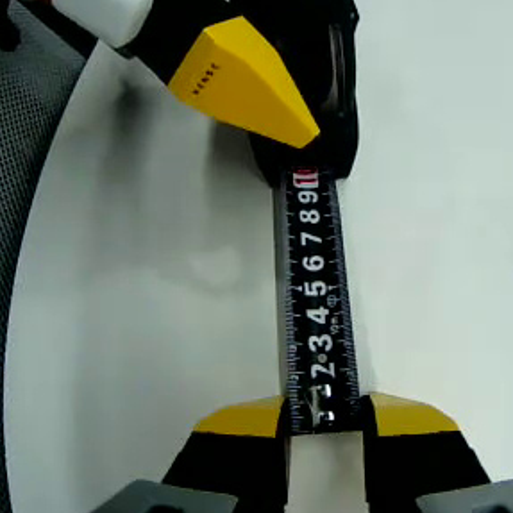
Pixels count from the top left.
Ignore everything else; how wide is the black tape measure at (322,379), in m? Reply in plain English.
To grasp the black tape measure at (322,379), the gripper must open about 0.022 metres.

